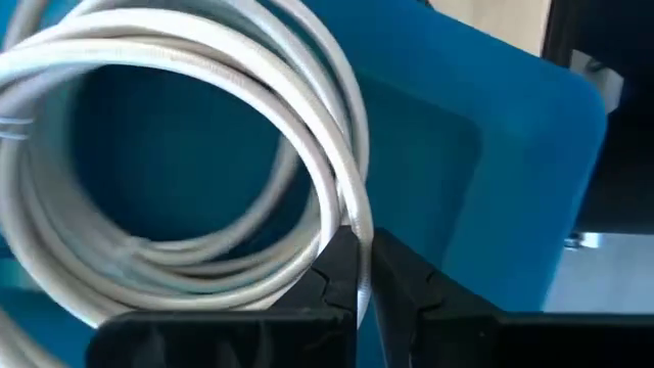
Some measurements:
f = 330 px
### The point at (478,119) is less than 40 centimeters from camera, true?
yes

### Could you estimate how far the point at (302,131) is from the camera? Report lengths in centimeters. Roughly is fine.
~10 centimeters

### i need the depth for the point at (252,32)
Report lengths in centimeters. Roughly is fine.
~11 centimeters

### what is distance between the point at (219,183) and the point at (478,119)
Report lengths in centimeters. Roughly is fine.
~13 centimeters

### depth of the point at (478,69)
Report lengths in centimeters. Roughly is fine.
~15 centimeters

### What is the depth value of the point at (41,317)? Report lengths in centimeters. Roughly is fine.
~14 centimeters

